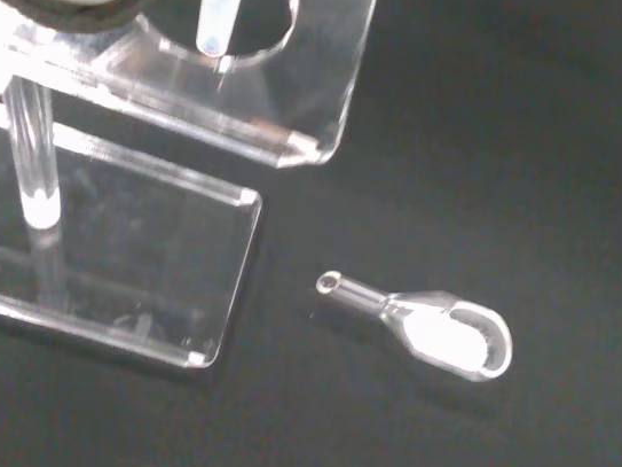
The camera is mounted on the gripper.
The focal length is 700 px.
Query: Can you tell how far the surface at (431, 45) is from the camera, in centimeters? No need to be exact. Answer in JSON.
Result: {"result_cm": 46}
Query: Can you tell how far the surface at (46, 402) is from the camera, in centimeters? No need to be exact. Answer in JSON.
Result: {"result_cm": 31}
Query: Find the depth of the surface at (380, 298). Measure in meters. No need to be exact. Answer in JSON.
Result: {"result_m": 0.37}
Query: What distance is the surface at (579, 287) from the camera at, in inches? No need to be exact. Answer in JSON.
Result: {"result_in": 16}
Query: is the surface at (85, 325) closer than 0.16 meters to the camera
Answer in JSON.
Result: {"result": false}
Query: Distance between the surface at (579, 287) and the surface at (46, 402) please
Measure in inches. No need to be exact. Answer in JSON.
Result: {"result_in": 12}
